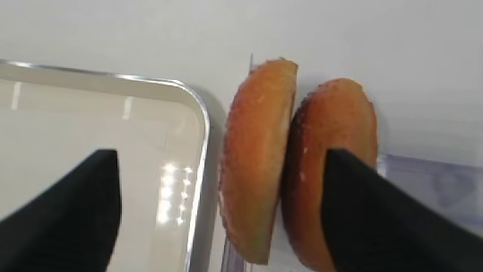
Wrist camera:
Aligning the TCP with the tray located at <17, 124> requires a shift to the left.
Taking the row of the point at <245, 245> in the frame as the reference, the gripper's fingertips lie above it.
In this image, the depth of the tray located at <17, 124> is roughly 310 millimeters.
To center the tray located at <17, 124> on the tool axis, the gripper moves 143 millimeters left and 70 millimeters down.
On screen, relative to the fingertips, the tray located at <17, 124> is higher.
